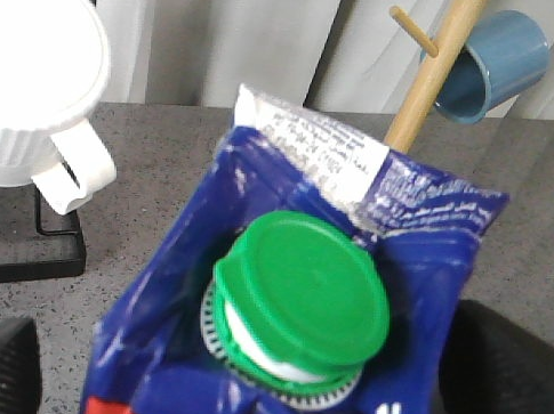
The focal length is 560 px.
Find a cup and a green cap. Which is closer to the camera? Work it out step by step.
Cup: pixel (500, 62), depth ≈ 40.5 cm
Green cap: pixel (305, 293), depth ≈ 9.3 cm
Depths: 9.3 < 40.5
Closer: green cap
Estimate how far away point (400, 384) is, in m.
0.095
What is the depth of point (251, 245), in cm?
9.5
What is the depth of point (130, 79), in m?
0.490
